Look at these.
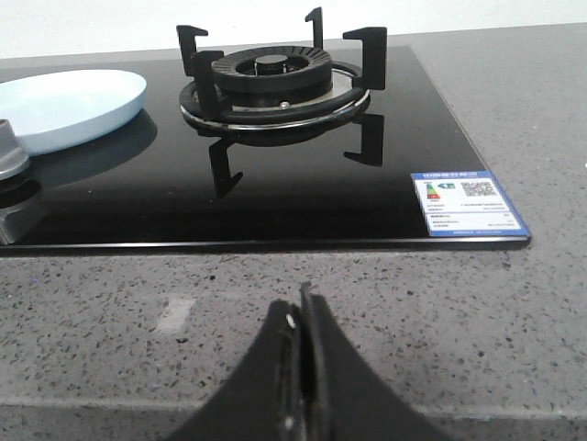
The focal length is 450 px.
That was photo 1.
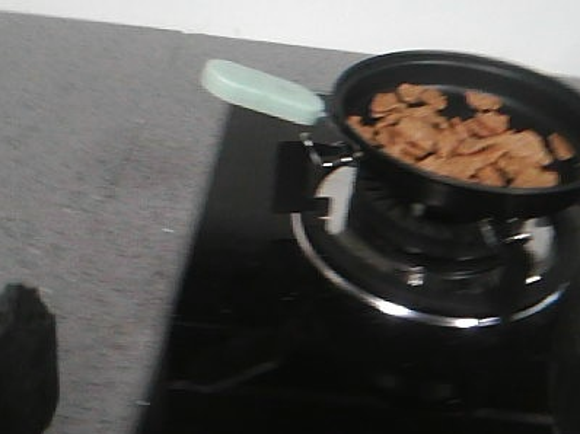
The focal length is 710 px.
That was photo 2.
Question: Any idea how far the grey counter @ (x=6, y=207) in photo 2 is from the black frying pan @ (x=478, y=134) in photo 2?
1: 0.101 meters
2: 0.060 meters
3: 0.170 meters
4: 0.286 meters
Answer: 4

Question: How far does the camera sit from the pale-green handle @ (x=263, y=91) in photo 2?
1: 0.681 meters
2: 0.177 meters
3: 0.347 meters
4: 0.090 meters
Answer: 3

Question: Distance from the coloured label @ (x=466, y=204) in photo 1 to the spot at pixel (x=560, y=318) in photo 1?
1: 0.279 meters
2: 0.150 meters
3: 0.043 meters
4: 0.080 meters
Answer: 4

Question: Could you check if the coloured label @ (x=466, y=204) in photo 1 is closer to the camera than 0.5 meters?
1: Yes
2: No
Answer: 1

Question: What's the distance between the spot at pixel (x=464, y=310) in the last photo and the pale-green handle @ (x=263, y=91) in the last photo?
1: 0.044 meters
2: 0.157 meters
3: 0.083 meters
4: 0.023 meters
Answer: 2

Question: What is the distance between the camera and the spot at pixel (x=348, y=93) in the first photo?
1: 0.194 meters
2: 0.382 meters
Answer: 2

